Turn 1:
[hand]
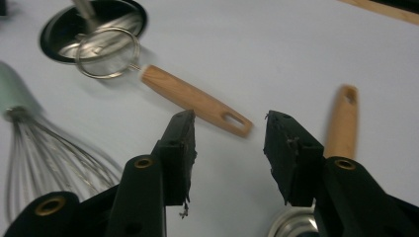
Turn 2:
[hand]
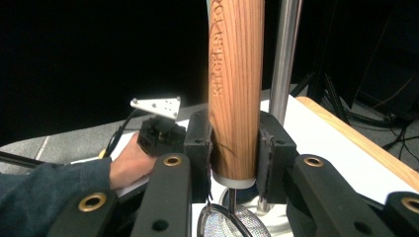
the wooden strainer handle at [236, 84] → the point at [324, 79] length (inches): 61
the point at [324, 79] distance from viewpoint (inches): 56
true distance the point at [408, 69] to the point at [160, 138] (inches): 59
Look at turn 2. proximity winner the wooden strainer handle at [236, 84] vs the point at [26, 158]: wooden strainer handle at [236, 84]
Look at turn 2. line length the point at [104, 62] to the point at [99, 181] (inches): 36
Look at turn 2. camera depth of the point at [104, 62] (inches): 43
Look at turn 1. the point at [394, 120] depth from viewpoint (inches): 8
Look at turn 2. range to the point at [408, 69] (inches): 47
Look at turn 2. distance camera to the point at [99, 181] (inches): 14
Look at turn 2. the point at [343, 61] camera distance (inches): 53
